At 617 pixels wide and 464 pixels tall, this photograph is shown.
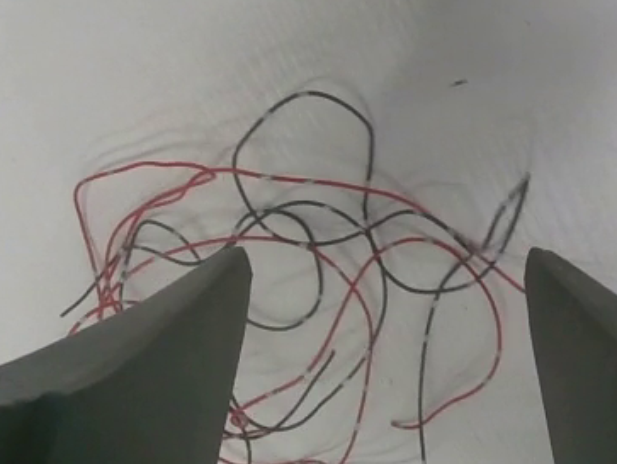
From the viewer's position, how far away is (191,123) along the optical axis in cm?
24.3

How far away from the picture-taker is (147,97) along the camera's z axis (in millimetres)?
245

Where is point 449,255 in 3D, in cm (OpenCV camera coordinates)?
(5.0, 0.8, 23.0)

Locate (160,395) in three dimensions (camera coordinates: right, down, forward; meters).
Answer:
(-0.021, 0.023, 0.099)

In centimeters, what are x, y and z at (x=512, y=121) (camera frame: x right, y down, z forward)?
(6.4, -3.5, 20.2)

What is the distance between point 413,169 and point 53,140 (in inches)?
5.61

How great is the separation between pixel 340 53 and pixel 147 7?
2.76 inches

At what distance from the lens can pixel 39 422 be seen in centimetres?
6.8

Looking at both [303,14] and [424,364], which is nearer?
[303,14]

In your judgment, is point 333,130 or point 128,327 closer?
point 128,327

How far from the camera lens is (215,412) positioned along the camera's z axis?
128 mm

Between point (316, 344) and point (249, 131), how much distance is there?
89 millimetres

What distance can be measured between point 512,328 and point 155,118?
0.150 meters

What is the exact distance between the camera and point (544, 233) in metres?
0.214

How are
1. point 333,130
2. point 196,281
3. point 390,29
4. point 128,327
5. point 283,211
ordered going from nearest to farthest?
point 128,327 < point 196,281 < point 390,29 < point 333,130 < point 283,211

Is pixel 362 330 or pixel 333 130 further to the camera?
pixel 362 330

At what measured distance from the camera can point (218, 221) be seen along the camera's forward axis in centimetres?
25.8

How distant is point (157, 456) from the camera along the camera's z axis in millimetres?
98

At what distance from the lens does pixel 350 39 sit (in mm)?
209

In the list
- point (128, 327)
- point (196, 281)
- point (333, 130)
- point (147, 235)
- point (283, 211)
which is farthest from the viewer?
point (147, 235)

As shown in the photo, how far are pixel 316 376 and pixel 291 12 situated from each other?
144 mm

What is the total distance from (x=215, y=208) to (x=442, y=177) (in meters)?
0.088

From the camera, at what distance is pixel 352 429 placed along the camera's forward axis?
28.2cm
